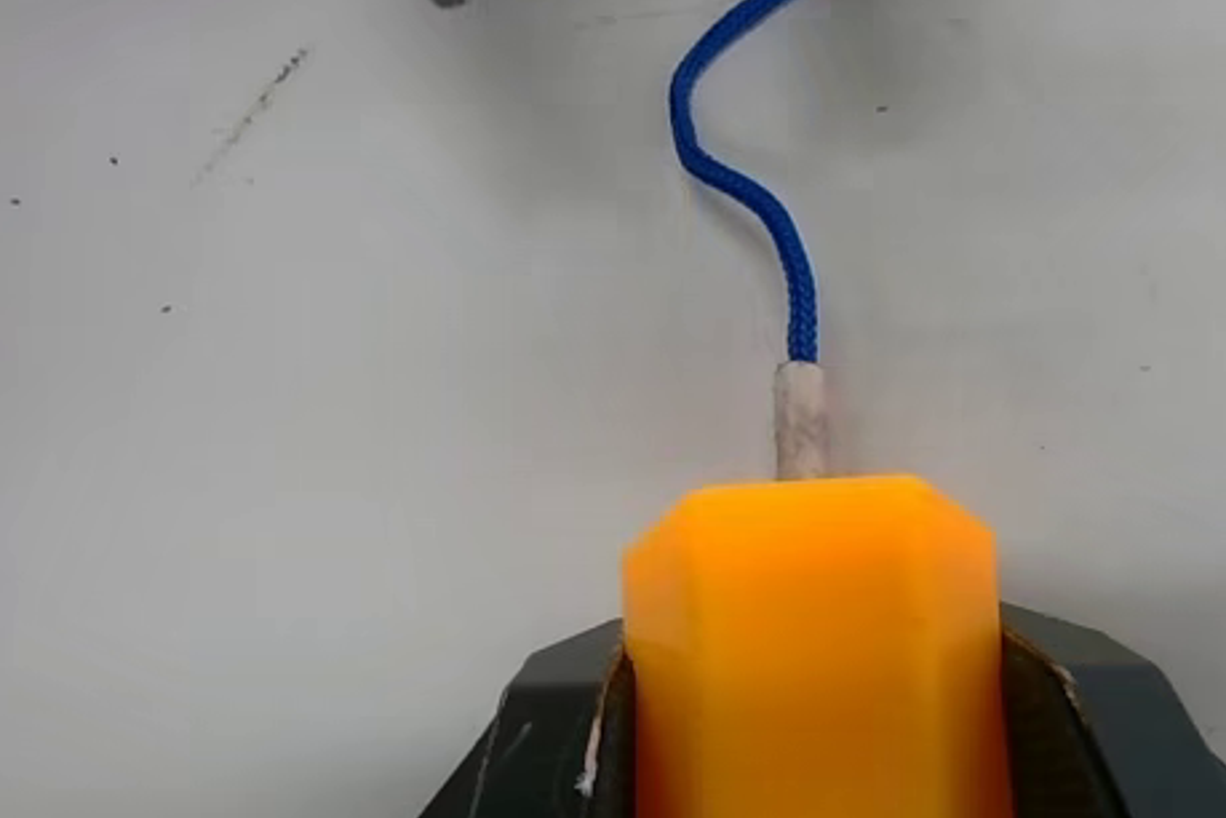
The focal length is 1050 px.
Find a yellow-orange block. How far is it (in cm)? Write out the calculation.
Position in the image: (813, 621)
Edge pixels: (637, 693), (997, 673)
Size in the image = sqrt((997 - 637)**2 + (693 - 673)**2) = 361 px
True size ~ 2.9 cm
Distance from the camera = focal length * true size / size in the image = 1050 * 2.9 / 361 = 8.4 cm
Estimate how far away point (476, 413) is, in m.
0.107
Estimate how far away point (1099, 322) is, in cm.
10.7
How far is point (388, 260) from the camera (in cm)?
11.2
